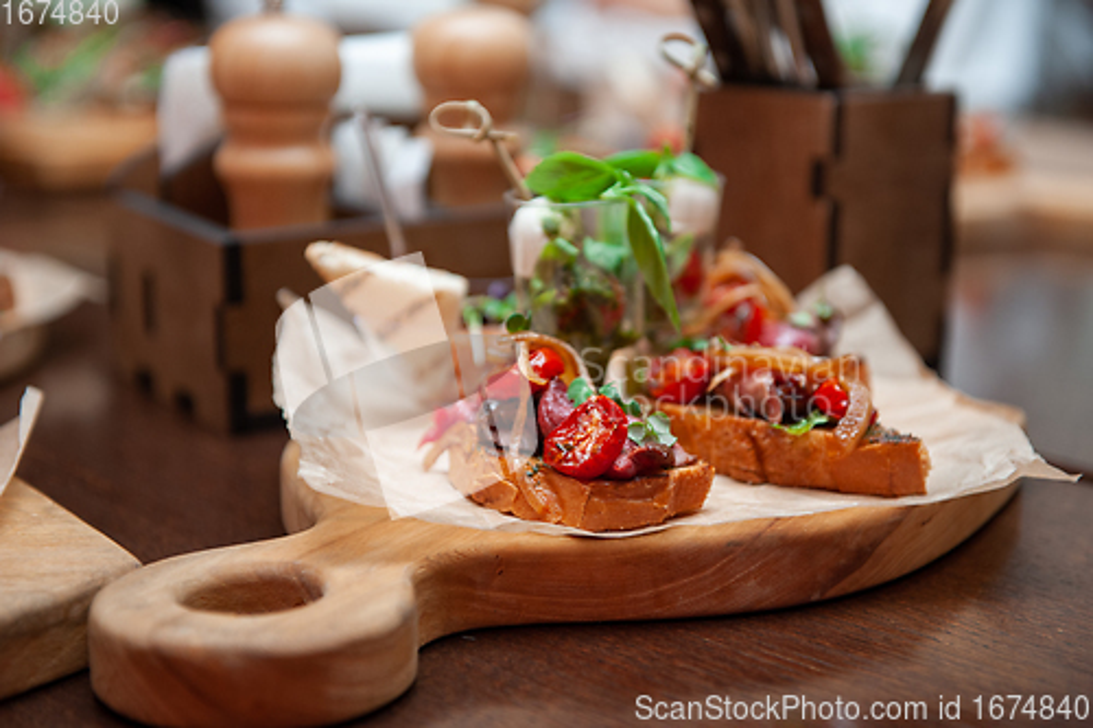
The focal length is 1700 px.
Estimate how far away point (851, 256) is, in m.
0.732
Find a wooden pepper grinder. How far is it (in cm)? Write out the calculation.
Pixel: (471, 75)
Edge pixels: (462, 204), (477, 7)
Size in pixels = √((477 − 462)² + (204 − 7)²) = 198 px
Actual size ≈ 8.8 cm
Depth = focal length × actual size ÷ size in pixels = 1700 × 8.8 ÷ 198 = 75.6 cm
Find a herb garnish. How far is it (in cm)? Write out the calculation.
Pixel: (615, 186)
Edge pixels: (565, 151), (678, 326)
Size in pixels = √((678 − 565)² + (326 − 151)²) = 208 px
Actual size ≈ 7.3 cm
Depth = focal length × actual size ÷ size in pixels = 1700 × 7.3 ÷ 208 = 59.7 cm
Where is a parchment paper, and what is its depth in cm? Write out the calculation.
Pixel: (401, 405)
Edge pixels: (289, 425), (1070, 477)
Size in pixels = √((1070 − 289)² + (477 − 425)²) = 783 px
Actual size ≈ 27.6 cm
Depth = focal length × actual size ÷ size in pixels = 1700 × 27.6 ÷ 783 = 59.9 cm
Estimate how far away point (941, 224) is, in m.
0.754
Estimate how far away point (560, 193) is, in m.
0.598
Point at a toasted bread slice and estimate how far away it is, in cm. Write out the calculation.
Pixel: (571, 492)
Edge pixels: (449, 475), (700, 506)
Size in pixels = √((700 − 449)² + (506 − 475)²) = 253 px
Actual size ≈ 8.2 cm
Depth = focal length × actual size ÷ size in pixels = 1700 × 8.2 ÷ 253 = 55.1 cm
